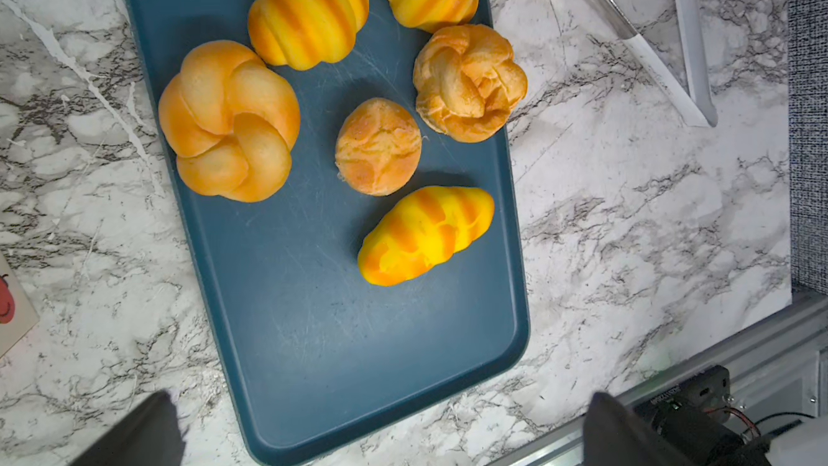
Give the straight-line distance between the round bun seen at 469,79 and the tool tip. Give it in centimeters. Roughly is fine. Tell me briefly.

Approximately 25 centimeters.

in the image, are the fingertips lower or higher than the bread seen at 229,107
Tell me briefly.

The fingertips are lower in the image.

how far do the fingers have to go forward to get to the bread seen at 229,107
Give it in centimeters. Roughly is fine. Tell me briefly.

Roughly 18 centimeters.

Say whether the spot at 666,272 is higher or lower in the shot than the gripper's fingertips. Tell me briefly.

In the shot, the spot at 666,272 appears higher than the gripper's fingertips.

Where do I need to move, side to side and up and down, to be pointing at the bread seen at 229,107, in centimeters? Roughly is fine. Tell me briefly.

About 9 centimeters to the left and 1 centimeter up.

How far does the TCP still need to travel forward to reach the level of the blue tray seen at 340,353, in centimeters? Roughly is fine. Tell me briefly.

18 centimeters more.

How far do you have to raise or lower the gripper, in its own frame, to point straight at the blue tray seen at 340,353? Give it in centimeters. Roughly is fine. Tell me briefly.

Shift 19 centimeters down.

